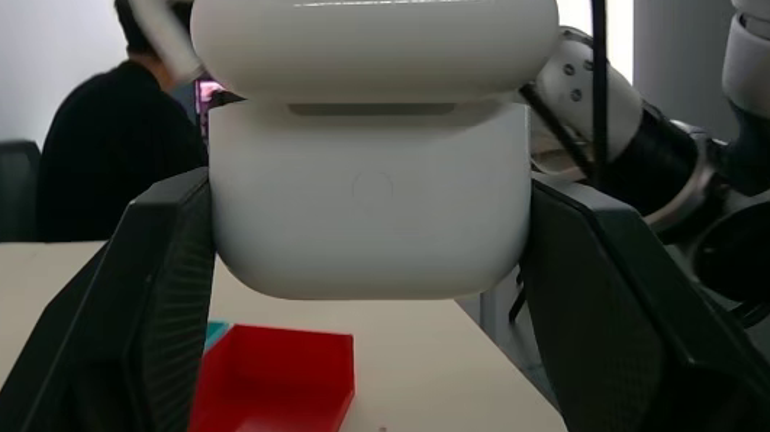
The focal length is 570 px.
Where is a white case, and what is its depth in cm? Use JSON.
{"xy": [370, 128], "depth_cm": 8.6}
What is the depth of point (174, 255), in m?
0.072
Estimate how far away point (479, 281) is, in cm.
8.5
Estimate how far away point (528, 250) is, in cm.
9.4
